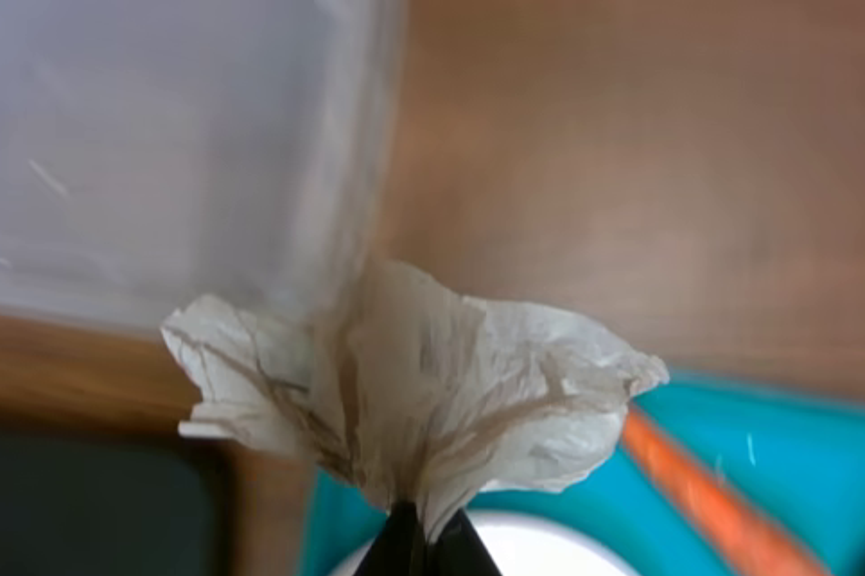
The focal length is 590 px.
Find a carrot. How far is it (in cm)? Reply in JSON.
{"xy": [774, 564], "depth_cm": 24.4}
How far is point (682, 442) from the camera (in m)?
0.272
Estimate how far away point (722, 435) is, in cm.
27.0
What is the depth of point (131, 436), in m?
0.293
